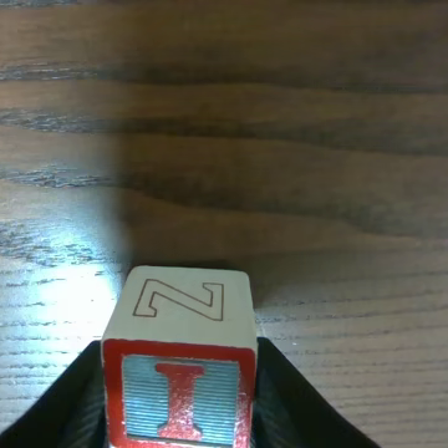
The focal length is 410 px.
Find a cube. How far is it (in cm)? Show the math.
Position in the image: (181, 334)
Opposite edges: (102, 357), (255, 357)
Span in pixels = 255 - 102 = 153 px
Real span ≈ 2.9 cm
Depth = focal length · real span / span in pixels = 410 · 2.9 / 153 = 7.8 cm
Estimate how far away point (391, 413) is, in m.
0.118
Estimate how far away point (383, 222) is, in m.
0.100
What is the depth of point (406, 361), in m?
0.113
